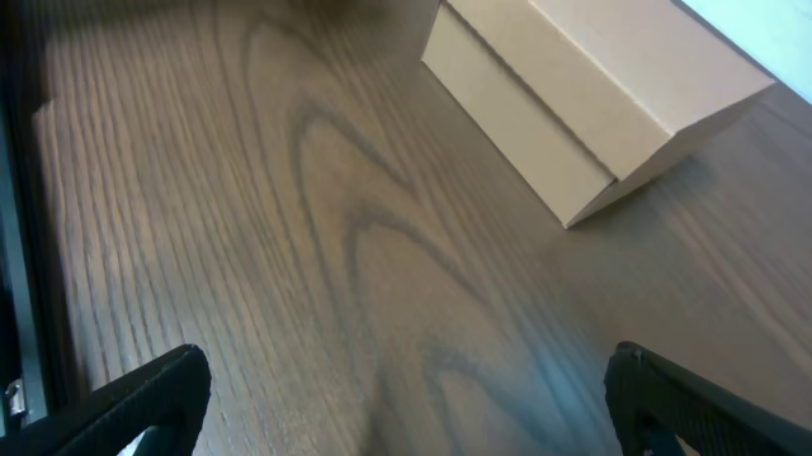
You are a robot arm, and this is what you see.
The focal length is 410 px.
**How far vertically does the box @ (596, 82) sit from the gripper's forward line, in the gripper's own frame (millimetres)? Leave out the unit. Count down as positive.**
-49

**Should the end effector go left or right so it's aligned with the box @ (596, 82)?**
right

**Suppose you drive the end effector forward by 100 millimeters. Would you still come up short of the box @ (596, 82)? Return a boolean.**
true

